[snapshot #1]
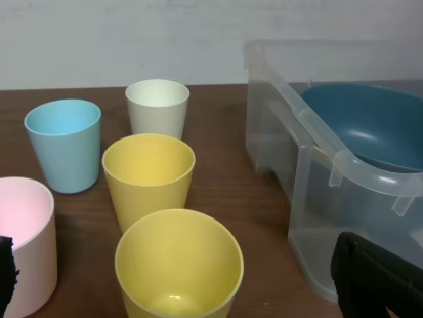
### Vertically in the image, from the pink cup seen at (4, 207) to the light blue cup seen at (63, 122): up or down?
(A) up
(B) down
(A)

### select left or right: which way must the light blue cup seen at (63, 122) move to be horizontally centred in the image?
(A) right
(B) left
(A)

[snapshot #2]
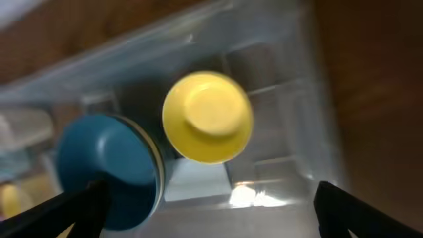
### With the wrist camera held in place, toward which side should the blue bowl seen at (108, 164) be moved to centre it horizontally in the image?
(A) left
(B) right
(B)

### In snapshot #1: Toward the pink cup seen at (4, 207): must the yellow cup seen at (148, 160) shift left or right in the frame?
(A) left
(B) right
(A)

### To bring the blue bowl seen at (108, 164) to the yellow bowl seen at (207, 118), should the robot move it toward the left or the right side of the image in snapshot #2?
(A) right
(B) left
(A)

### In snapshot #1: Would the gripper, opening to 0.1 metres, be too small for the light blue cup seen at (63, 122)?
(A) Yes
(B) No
(B)

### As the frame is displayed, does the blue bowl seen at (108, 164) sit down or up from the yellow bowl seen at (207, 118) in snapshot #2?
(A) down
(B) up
(A)

